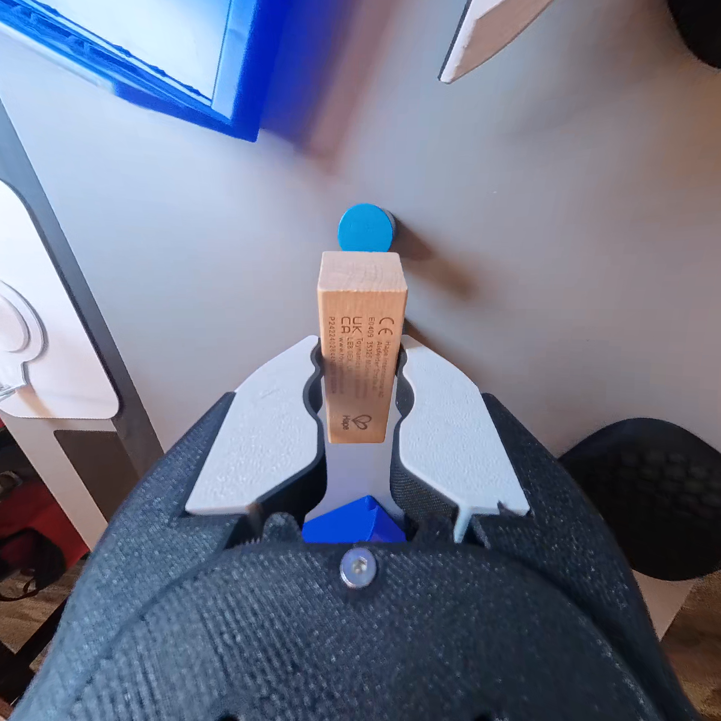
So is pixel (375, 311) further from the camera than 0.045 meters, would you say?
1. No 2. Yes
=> 2.
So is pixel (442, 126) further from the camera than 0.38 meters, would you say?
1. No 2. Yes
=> 1.
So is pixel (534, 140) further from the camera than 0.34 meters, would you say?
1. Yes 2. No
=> 2.
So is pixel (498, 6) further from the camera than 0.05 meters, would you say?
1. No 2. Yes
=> 2.
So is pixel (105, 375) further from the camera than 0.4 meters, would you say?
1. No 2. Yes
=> 1.
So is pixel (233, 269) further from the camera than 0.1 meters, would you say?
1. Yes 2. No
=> 1.
